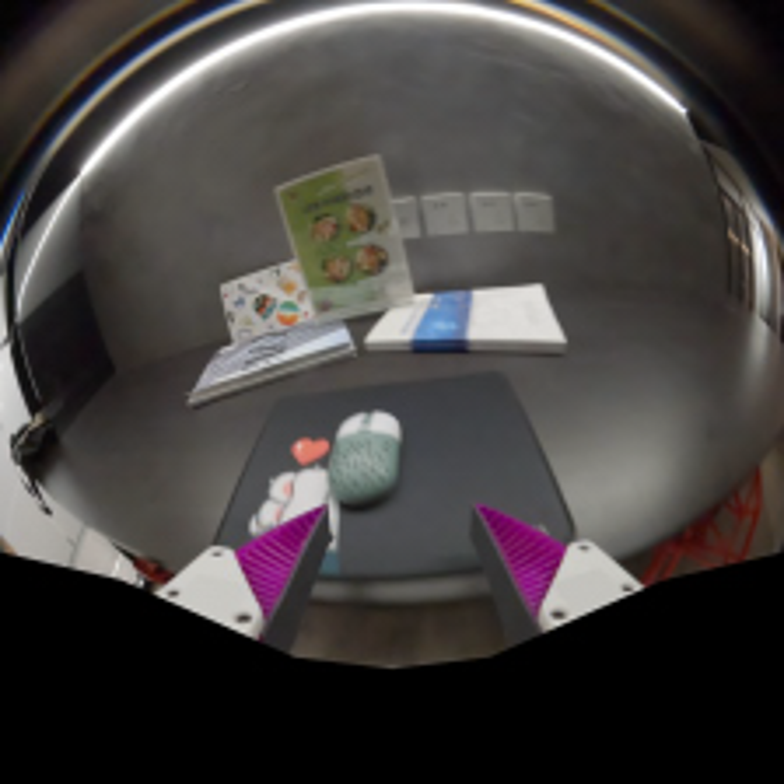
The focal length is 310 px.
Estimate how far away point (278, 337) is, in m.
0.597
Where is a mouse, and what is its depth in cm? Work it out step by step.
Pixel: (365, 453)
Endpoints: (330, 458), (397, 458)
Span in pixels = 397 - 330 = 67 px
Real span ≈ 5.7 cm
Depth = focal length × real span / span in pixels = 310 × 5.7 / 67 = 26.4 cm
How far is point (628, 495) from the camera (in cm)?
18.8
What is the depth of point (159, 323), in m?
0.697
